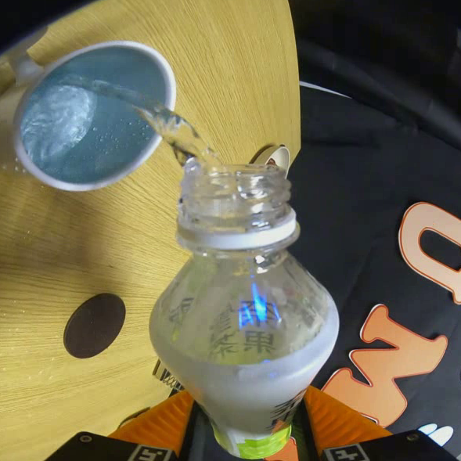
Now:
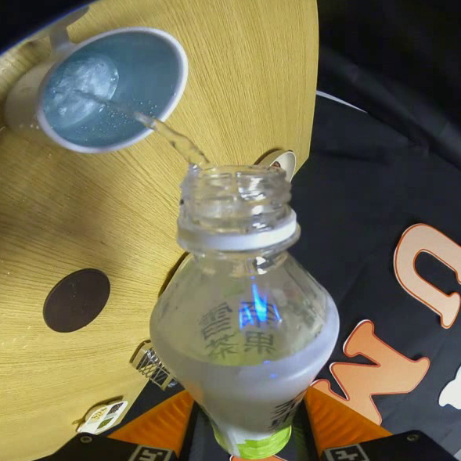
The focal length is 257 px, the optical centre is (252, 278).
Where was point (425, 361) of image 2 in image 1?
[442, 339]
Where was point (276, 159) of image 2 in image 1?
[270, 156]
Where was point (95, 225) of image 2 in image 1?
[101, 250]
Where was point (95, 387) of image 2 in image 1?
[122, 404]
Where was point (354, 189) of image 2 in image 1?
[350, 175]
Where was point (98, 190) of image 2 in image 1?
[98, 215]
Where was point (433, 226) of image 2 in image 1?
[433, 203]
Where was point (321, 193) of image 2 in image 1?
[317, 183]
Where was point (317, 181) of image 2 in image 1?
[312, 172]
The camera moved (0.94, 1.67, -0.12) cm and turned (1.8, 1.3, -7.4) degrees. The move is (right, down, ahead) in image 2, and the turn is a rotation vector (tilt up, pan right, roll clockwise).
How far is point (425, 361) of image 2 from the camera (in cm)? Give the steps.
Match in image 1: (442, 339)
Lens distortion: too large to triangulate
Estimated depth: about 59.9 cm
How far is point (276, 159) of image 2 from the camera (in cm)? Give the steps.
Match in image 1: (270, 156)
Lens distortion: too large to triangulate
Estimated depth: about 43.9 cm
